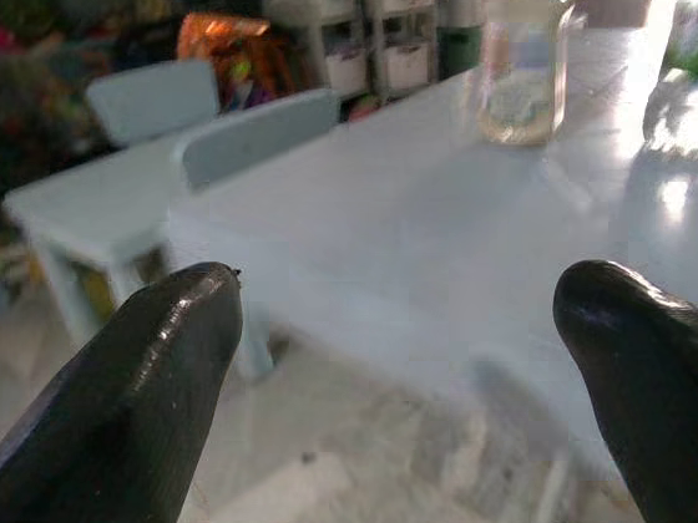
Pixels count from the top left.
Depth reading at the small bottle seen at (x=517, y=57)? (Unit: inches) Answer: 13.3 in.
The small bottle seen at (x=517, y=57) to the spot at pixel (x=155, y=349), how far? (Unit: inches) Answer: 13.4 in.
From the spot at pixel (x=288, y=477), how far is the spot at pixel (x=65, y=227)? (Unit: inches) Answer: 25.0 in.
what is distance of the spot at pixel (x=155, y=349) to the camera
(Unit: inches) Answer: 2.7 in.
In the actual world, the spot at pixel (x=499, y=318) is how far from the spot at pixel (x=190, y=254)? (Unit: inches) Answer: 7.7 in.
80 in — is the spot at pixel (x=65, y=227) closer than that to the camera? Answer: Yes.
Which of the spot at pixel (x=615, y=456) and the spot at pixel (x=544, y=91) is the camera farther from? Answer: The spot at pixel (x=544, y=91).
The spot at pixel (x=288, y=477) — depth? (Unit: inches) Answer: 37.8 in.
